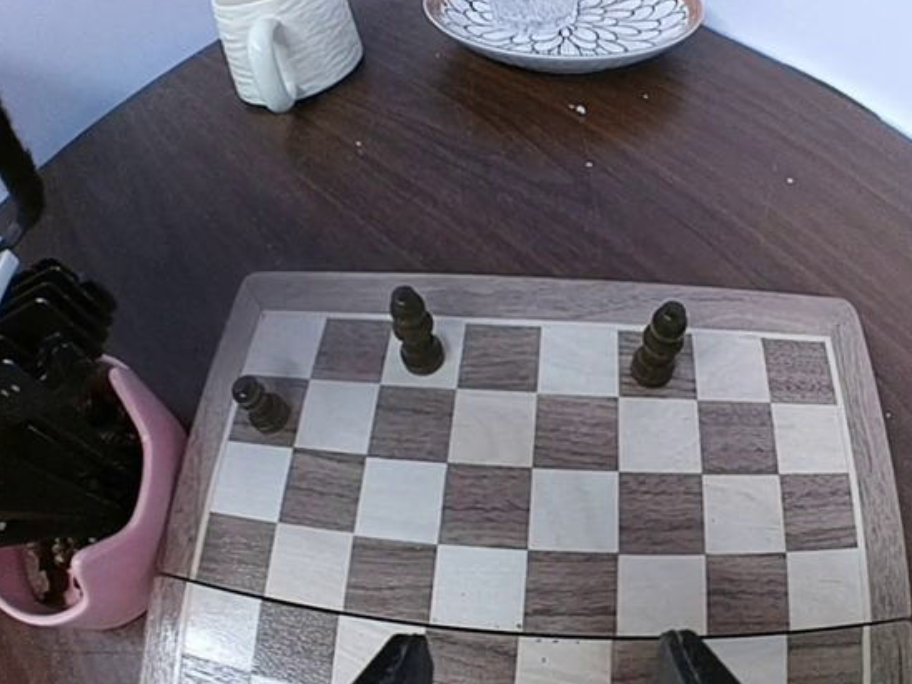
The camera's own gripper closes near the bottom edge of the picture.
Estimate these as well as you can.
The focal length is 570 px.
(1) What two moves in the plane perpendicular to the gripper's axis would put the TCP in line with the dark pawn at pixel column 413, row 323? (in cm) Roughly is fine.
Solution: left by 4 centimeters; up by 2 centimeters
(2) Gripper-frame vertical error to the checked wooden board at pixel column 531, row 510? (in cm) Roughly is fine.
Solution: down by 4 centimeters
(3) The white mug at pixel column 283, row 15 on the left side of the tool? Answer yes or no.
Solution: yes
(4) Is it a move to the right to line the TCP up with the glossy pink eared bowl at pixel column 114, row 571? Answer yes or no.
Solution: no
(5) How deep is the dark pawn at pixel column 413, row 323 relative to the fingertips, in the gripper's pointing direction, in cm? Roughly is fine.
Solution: 12 centimeters
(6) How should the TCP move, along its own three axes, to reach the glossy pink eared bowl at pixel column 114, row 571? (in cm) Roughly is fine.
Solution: left by 16 centimeters; down by 5 centimeters; forward by 5 centimeters
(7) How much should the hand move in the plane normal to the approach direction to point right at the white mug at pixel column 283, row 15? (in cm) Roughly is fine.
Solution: left by 16 centimeters; up by 17 centimeters
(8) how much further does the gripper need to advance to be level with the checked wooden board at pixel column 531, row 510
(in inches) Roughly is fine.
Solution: 4 inches
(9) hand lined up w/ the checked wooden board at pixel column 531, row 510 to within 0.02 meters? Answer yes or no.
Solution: no
